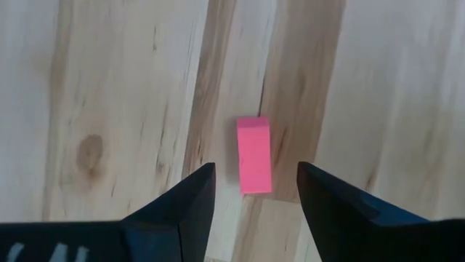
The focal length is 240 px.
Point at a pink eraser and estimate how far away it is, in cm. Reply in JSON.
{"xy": [253, 154], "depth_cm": 15.4}
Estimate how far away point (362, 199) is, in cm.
7.0
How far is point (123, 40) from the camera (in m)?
0.154
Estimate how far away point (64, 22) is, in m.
0.153
